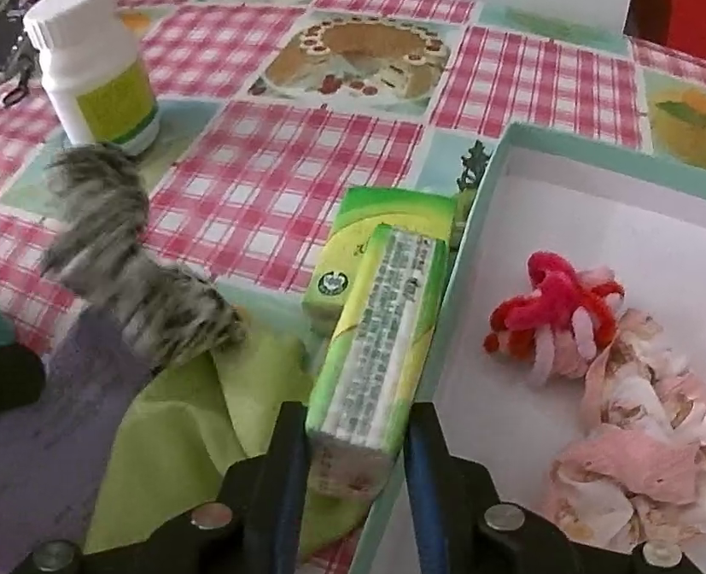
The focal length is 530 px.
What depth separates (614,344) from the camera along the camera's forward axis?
6.52 inches

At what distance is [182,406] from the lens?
16.3 centimetres

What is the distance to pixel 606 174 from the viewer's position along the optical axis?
0.225 m

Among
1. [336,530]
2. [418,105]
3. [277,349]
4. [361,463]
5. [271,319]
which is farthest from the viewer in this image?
[418,105]

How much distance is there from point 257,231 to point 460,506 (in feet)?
0.583

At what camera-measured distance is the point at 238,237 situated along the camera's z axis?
23.6cm

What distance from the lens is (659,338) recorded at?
16.4 cm

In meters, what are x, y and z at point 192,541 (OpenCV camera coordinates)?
(-0.025, 0.040, 0.073)

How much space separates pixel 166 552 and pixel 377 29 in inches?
13.95

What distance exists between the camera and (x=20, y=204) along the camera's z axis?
268 mm

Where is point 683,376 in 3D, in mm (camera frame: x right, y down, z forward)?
(114, 31, 153)

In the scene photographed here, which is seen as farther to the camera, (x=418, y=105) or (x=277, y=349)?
(x=418, y=105)

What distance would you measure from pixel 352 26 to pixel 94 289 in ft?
0.927

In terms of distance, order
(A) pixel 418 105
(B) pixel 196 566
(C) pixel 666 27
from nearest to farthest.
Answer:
(B) pixel 196 566, (A) pixel 418 105, (C) pixel 666 27

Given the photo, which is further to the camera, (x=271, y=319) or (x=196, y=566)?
(x=271, y=319)

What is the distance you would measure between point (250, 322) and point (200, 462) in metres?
0.062

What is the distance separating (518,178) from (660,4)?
34.0 centimetres

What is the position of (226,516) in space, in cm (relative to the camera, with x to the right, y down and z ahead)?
(-2.1, 3.8, 7.9)

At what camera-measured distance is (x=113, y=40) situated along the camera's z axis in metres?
0.232

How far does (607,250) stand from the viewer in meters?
0.214

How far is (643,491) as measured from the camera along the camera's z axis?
0.128 m

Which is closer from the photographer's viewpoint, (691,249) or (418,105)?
(691,249)

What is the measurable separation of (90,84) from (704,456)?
1.023 ft
